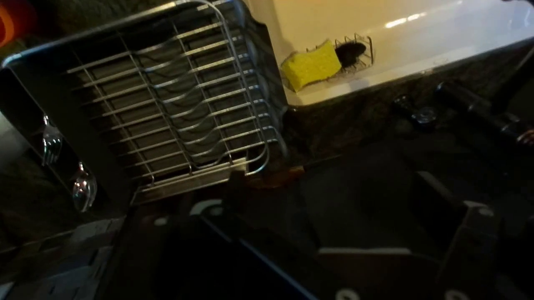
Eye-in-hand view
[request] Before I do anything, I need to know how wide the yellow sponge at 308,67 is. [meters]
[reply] roughly 0.065 m
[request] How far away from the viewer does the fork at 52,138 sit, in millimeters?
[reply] roughly 480 mm
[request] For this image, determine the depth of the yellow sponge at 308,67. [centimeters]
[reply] roughly 67.3 cm
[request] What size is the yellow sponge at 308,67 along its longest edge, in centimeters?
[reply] roughly 11.8 cm
